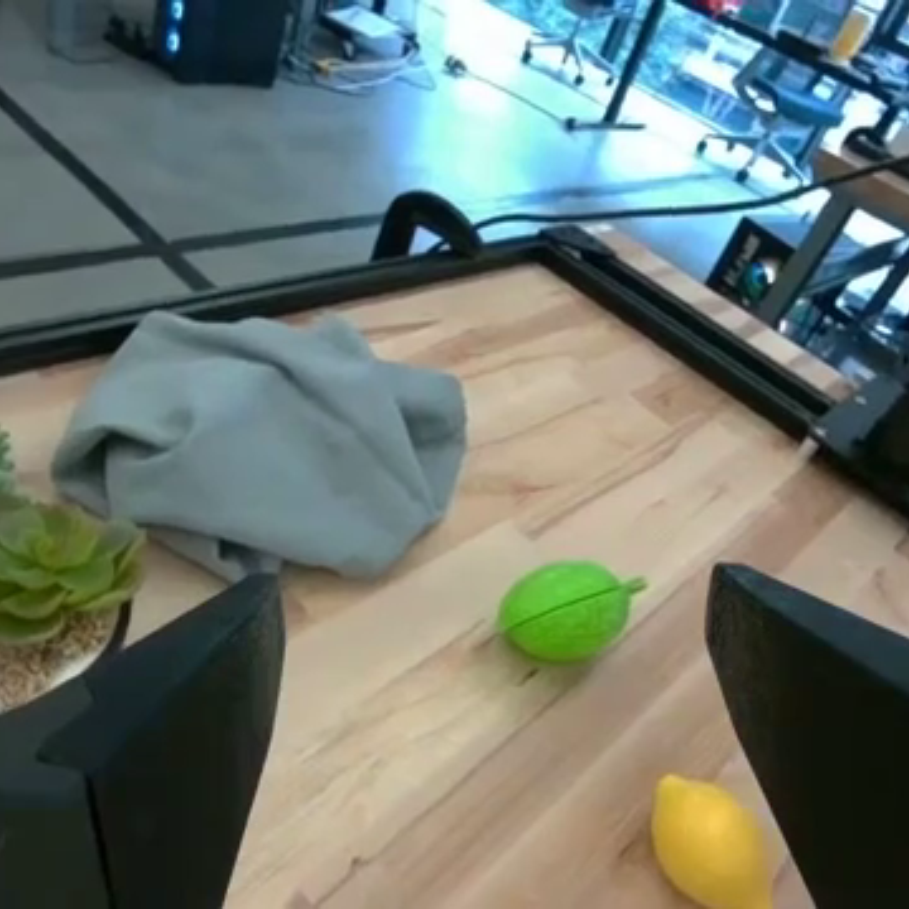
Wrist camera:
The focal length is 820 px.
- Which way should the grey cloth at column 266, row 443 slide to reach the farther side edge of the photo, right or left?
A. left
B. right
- B.
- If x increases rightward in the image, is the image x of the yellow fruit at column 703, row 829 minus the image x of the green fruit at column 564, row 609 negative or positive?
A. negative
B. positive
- B.
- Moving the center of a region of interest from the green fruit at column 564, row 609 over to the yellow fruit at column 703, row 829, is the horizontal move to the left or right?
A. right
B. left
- A.
